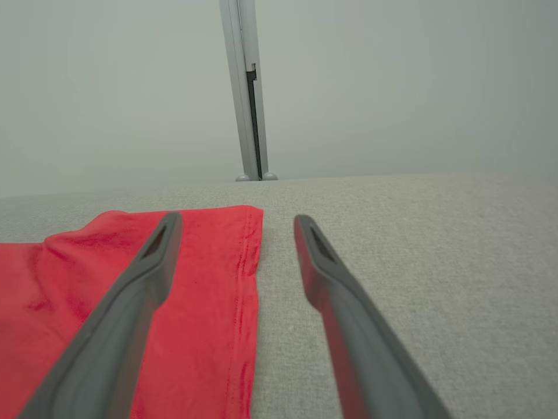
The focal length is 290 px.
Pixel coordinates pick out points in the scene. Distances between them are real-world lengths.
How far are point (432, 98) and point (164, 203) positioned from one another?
578 mm

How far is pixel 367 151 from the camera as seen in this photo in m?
0.690

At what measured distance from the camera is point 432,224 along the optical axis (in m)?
0.304

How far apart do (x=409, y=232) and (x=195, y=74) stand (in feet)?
1.804

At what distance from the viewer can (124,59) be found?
595 mm

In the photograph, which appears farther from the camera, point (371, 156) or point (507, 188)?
point (371, 156)

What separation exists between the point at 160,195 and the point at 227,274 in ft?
0.772

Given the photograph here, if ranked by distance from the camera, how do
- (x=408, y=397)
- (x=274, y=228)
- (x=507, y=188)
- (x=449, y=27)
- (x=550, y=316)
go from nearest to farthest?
1. (x=408, y=397)
2. (x=550, y=316)
3. (x=274, y=228)
4. (x=507, y=188)
5. (x=449, y=27)

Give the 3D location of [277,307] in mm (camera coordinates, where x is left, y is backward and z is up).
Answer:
(1, -219, -74)

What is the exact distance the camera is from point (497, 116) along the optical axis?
63.3 cm

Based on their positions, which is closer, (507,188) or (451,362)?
(451,362)

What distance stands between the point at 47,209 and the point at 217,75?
429 millimetres

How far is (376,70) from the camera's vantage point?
0.601 m

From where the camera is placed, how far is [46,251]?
0.247 meters

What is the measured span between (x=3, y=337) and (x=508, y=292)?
0.363 meters

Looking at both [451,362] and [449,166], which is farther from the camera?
[449,166]

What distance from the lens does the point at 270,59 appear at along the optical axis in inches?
23.50

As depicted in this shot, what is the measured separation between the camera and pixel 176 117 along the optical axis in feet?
2.165

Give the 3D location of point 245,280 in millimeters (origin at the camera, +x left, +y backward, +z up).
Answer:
(27, -231, -58)

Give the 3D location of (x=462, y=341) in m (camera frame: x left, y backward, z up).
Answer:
(-0.117, -0.195, -0.085)

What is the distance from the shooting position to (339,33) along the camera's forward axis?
1.869ft

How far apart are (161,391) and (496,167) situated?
0.791 meters

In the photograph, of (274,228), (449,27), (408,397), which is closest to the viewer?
(408,397)
